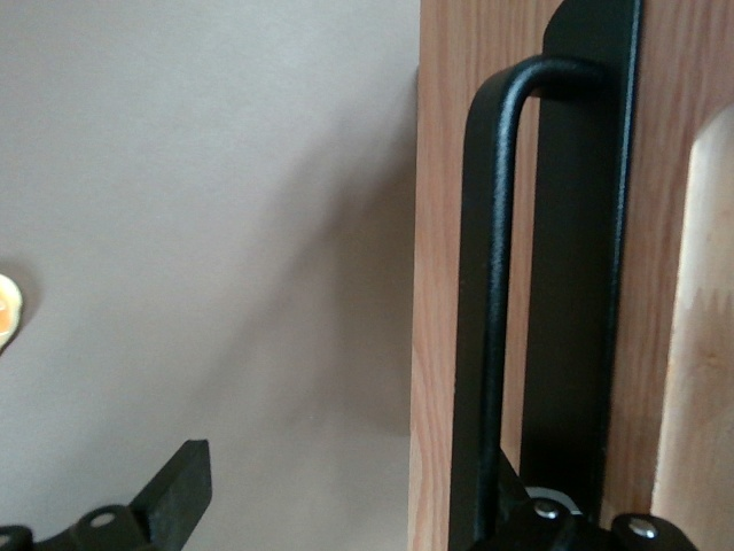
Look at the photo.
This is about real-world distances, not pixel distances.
Tell me the distance between the point at 40,67 and the point at 696,312. -> 35.5 cm
Does the camera see the point at 40,67 from a shorter distance than the point at 543,177? -> No
what depth is the point at 70,474 at -> 31.0 cm
How far do you reckon the point at 468,414 is from the point at 543,177? -> 7.2 cm
How much is the distance from the point at 301,76 to the point at 213,375? -> 23.1 cm
Tell me which of the point at 696,312 and the point at 213,375 sits nearer to the lens. -> The point at 696,312
